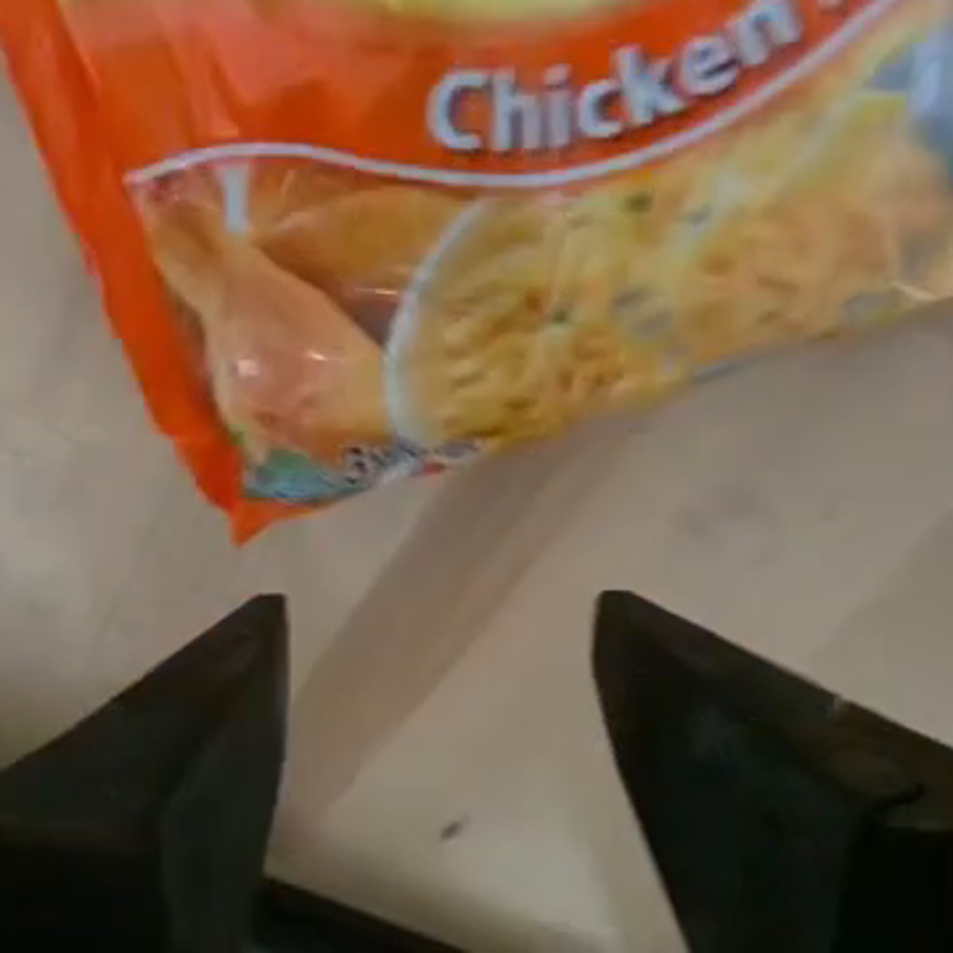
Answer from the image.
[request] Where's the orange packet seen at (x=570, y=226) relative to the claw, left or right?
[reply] right
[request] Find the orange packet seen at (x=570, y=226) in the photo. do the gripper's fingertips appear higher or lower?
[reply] lower
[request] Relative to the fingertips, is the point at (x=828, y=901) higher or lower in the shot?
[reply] lower
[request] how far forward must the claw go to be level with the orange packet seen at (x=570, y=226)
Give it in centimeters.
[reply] 2.0
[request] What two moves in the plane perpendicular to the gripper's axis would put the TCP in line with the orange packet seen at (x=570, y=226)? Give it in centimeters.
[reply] 1.7 right, 4.9 up
